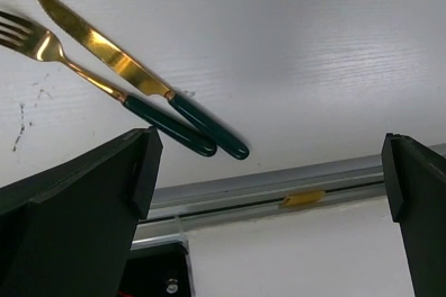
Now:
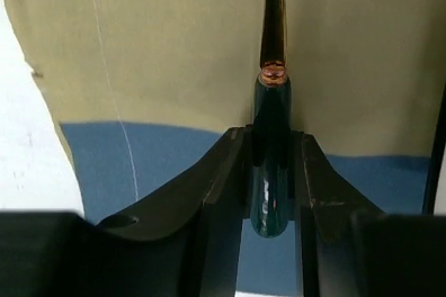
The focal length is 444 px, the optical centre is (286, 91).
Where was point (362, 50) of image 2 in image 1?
out of view
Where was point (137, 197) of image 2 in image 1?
out of view
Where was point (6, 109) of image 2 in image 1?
out of view
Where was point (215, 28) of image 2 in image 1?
out of view
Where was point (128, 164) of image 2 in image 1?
out of view
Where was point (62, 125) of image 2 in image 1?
out of view
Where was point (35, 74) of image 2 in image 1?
out of view
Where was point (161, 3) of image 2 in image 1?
out of view
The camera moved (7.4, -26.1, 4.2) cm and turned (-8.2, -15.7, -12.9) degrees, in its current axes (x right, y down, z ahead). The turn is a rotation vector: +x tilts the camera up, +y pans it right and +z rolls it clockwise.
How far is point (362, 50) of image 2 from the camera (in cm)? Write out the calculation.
Match in image 1: out of view, so can't triangulate
Estimated depth ≈ 13.9 cm
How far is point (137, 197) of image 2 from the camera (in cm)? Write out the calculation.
Match in image 1: out of view, so can't triangulate
Estimated depth ≈ 18.7 cm
